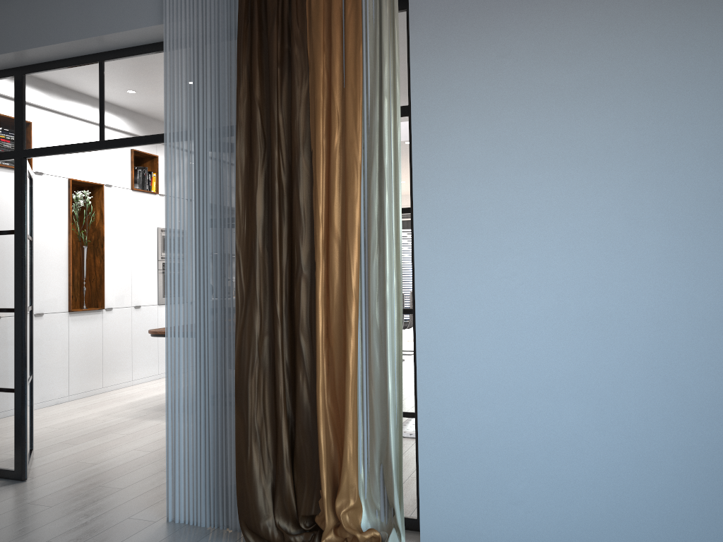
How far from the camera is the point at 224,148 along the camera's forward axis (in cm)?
328

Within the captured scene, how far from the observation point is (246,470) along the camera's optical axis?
2954 mm

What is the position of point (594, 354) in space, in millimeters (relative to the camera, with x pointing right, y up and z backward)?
(991, -426, -2665)

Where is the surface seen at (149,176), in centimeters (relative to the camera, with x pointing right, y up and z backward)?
(-272, 101, -802)

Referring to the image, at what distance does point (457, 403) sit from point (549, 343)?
50cm

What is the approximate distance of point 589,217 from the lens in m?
2.69

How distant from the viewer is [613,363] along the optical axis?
2.64 metres

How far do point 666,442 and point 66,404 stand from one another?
5895 millimetres

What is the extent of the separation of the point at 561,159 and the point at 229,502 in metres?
2.33

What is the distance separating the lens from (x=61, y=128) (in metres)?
4.00

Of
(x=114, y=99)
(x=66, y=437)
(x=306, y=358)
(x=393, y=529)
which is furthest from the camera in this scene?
(x=66, y=437)

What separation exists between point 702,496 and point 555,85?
180 centimetres

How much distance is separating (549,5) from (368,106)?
91cm

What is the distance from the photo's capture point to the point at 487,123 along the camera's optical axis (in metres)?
2.85

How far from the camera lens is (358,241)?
2925 mm

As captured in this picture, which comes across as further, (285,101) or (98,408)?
(98,408)

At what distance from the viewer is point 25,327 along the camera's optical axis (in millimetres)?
4054

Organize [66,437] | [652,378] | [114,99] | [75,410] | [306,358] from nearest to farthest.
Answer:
[652,378] < [306,358] < [114,99] < [66,437] < [75,410]

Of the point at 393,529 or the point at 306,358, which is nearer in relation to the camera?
the point at 393,529

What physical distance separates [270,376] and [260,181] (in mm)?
957

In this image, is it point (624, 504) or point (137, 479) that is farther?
point (137, 479)

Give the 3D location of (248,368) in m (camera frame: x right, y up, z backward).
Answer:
(-0.54, -0.55, -3.00)

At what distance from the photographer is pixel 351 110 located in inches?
117
